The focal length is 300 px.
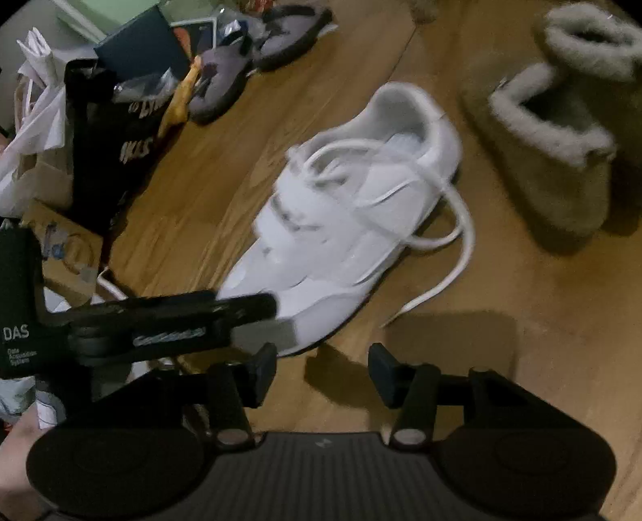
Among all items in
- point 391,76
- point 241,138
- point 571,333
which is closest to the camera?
point 571,333

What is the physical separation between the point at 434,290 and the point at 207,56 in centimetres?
61.3

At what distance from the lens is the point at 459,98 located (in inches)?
10.94

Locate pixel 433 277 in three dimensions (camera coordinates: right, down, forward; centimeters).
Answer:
(8.3, 1.2, 21.2)

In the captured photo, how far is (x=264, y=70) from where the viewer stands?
50.7 centimetres

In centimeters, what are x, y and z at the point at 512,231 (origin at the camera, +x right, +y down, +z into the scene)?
(14.7, -2.4, 19.9)

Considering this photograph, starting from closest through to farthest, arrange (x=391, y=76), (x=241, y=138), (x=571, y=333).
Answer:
(x=571, y=333) < (x=391, y=76) < (x=241, y=138)

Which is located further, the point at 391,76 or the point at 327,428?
the point at 391,76

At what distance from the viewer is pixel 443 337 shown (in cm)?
19.0

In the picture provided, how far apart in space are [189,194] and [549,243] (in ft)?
1.449

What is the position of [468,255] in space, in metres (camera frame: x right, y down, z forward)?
(0.108, -0.005, 0.204)

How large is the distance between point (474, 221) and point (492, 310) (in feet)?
0.237

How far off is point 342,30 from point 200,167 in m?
0.405

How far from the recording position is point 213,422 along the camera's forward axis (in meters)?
0.059

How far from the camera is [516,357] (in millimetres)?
163

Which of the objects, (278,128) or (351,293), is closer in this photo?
(351,293)

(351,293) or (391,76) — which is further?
(391,76)

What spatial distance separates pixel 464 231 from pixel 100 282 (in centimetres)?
47.0

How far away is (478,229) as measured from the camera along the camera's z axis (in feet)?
0.695

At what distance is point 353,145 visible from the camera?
0.192m

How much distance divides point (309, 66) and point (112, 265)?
0.493 metres

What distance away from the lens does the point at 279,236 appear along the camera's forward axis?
18.8 cm

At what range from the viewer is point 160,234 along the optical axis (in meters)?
0.405
